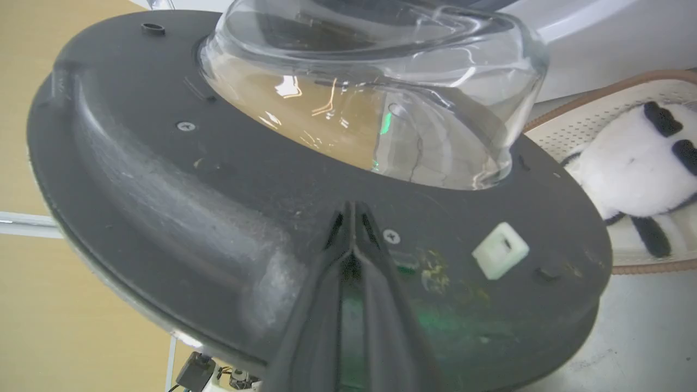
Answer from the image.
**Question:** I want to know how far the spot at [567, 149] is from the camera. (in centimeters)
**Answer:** 48.0 cm.

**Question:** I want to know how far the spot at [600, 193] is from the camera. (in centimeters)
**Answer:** 37.3 cm.

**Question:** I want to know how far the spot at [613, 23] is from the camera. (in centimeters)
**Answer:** 29.6 cm.

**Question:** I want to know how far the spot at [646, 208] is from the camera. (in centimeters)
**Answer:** 34.7 cm.

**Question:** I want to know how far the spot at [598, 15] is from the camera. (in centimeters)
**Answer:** 29.2 cm.

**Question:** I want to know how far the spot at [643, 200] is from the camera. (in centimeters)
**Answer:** 33.8 cm.

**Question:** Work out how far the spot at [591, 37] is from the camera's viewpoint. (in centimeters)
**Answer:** 32.8 cm.

